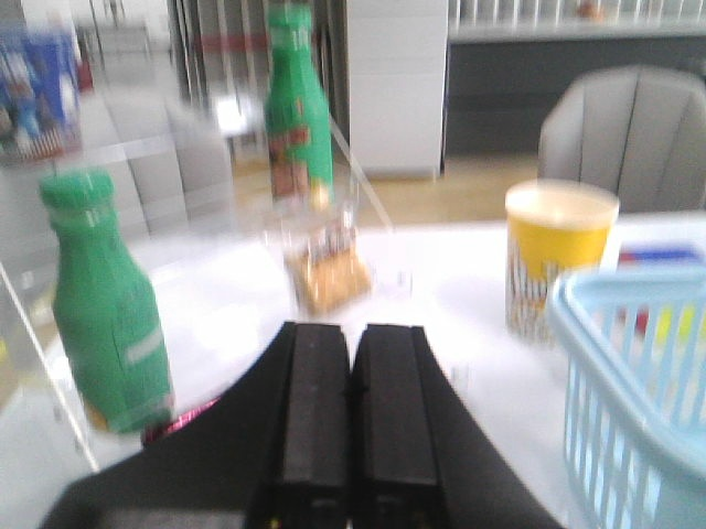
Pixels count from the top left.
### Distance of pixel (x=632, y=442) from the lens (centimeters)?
That's 30.1 cm.

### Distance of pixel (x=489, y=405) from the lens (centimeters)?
That's 57.7 cm.

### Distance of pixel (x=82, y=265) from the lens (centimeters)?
That's 35.3 cm.

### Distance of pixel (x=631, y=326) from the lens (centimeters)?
That's 45.9 cm.

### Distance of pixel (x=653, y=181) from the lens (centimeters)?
That's 167.5 cm.

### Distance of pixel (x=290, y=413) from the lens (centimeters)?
That's 8.4 cm.

